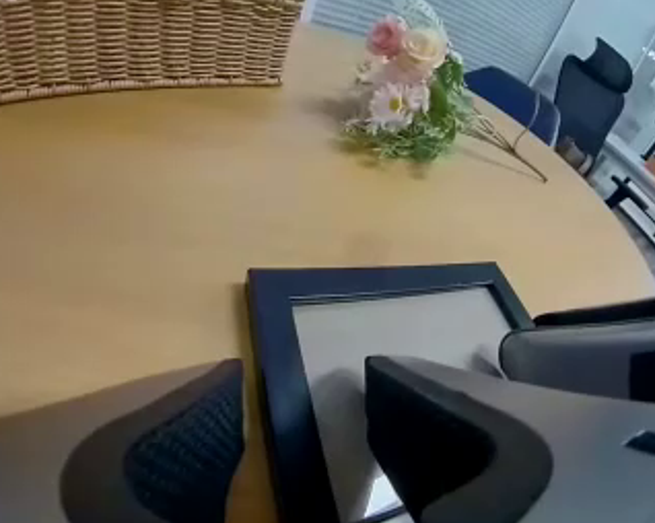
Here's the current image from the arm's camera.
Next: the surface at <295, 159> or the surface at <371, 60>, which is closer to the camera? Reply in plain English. The surface at <295, 159> is nearer.
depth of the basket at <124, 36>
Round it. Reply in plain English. Somewhere near 0.16 meters.
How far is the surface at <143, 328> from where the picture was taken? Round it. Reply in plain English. 0.11 meters from the camera.
